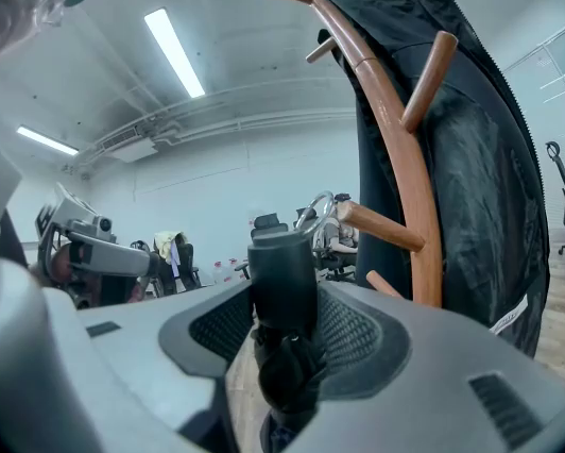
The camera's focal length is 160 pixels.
depth at the surface at (406, 237)	0.1 m
the umbrella handle located at (281, 278) depth (from camera)	0.1 m
camera depth of the surface at (270, 88)	2.3 m
how much farther the surface at (327, 161) is than the stand located at (401, 170)	2.8 m
